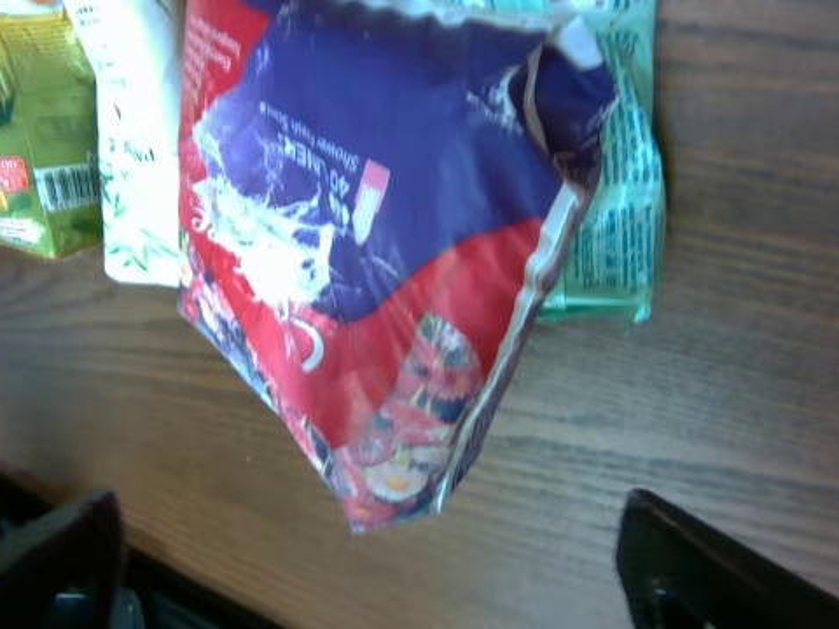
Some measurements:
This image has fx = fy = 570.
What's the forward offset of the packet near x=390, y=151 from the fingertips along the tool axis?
4.2 cm.
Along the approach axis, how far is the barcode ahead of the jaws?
18.5 cm.
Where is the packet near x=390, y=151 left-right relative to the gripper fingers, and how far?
0.4 cm to the right.
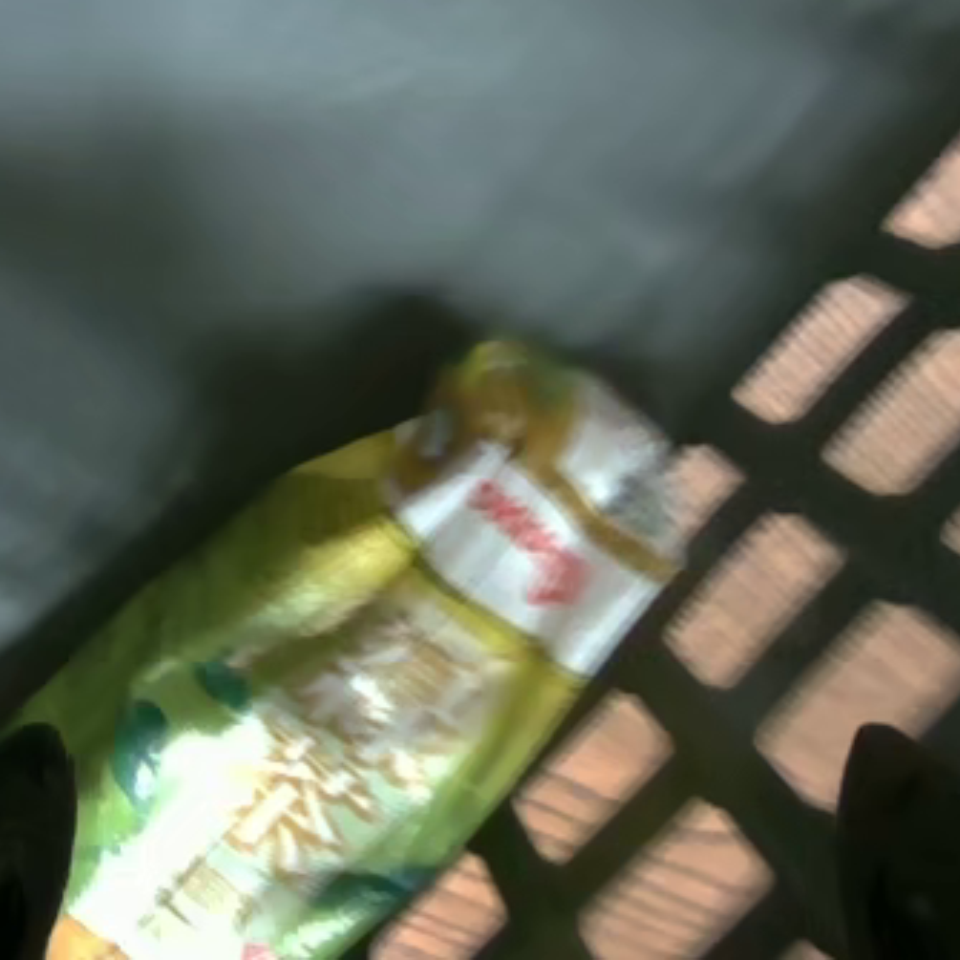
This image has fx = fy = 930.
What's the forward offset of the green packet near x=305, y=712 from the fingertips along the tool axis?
2.7 cm.
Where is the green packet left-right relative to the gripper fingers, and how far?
1.8 cm to the left.
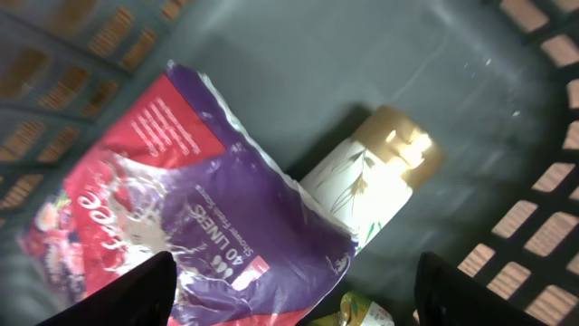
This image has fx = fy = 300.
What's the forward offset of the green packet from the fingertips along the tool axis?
4.6 cm.
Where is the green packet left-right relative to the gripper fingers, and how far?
4.2 cm to the right.
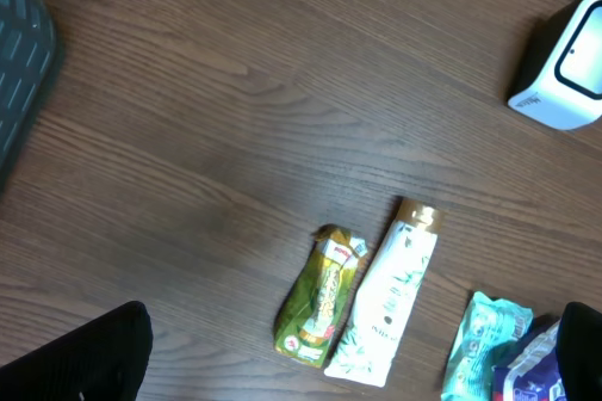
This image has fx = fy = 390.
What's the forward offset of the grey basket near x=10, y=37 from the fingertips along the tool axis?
23.5 cm.
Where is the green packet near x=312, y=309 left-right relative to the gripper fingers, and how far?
3.4 cm to the left.
